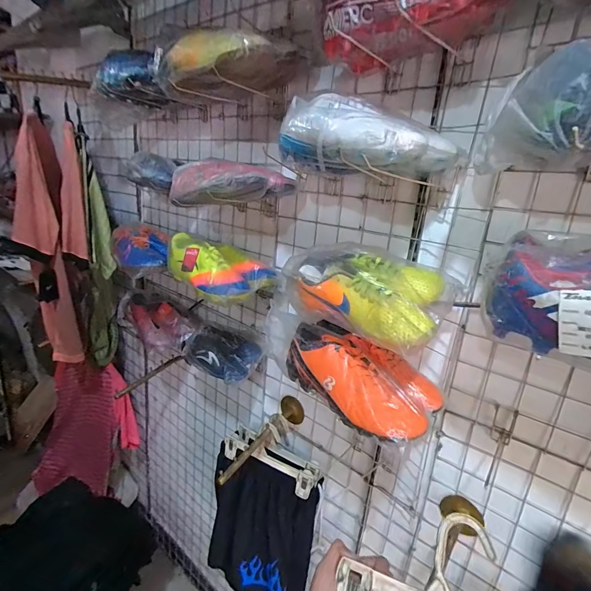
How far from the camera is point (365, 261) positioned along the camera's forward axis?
1.776 ft

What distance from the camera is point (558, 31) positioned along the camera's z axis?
0.434m

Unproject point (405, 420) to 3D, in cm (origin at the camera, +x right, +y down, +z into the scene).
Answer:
(15.0, 17.1, 46.2)

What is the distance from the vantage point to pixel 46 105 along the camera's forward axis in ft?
3.287

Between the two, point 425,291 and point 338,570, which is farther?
point 425,291

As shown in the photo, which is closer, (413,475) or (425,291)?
(425,291)

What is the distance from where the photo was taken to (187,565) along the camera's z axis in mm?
1400

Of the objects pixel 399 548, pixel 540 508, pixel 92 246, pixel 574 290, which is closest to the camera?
pixel 574 290

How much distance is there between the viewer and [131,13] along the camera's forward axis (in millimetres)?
980

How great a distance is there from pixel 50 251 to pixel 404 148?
0.972m

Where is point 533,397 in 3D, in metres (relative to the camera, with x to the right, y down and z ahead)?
(0.372, 0.159, 0.530)

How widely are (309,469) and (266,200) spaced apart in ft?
2.084

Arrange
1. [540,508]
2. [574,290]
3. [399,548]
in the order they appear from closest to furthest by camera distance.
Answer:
1. [574,290]
2. [540,508]
3. [399,548]

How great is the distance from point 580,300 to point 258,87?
1.978ft

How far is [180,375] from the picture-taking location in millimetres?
1175

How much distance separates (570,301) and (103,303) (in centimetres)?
128.2

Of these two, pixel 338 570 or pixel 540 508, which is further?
pixel 540 508

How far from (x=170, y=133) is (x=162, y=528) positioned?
157.9cm

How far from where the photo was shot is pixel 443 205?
0.562 metres

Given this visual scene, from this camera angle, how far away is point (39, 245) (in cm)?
90.7

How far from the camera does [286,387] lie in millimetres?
894

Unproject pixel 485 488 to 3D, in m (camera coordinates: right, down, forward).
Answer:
(0.337, 0.343, 0.602)

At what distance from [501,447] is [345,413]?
287 millimetres
